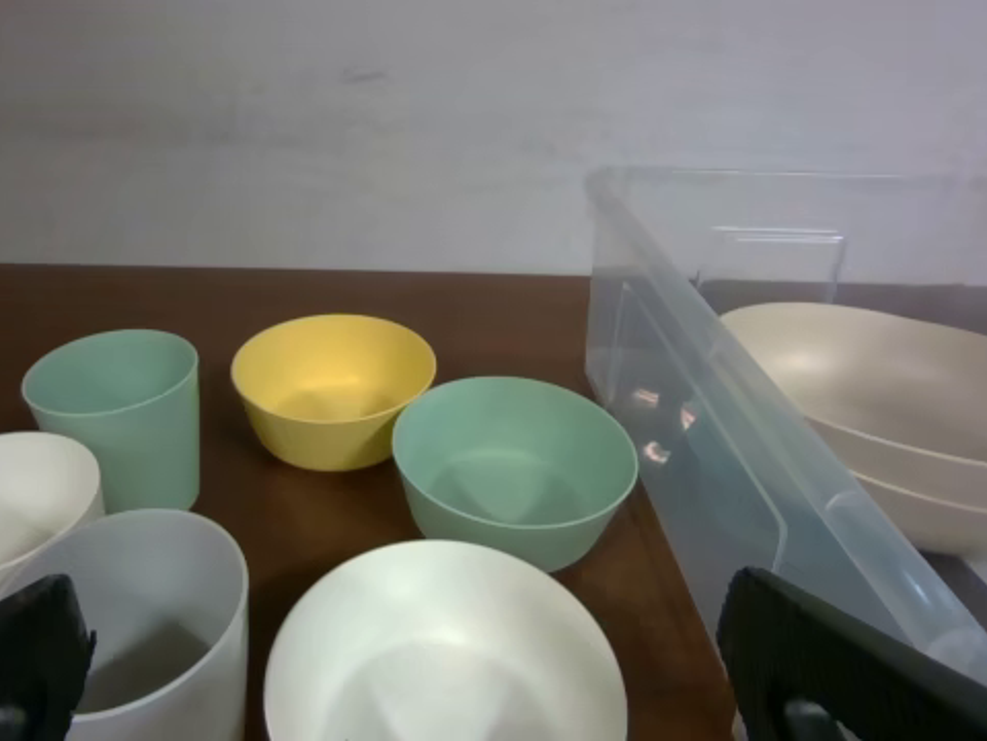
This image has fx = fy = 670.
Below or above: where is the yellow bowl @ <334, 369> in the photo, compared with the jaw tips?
Above.
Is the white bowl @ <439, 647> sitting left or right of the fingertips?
Right.
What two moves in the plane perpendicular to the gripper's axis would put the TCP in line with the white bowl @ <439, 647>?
1.2 cm to the right and 15.0 cm down.
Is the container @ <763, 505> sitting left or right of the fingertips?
Right.
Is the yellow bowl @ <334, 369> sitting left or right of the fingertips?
Left.
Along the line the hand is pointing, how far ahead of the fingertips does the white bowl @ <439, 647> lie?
12.6 cm.
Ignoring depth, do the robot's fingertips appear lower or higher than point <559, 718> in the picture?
Higher.
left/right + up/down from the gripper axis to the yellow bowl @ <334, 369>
5.2 cm to the left and 12.3 cm down.
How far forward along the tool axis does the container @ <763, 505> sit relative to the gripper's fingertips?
11.8 cm.
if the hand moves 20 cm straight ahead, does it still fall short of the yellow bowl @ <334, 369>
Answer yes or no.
Yes.
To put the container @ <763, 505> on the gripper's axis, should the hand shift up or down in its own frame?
Down.
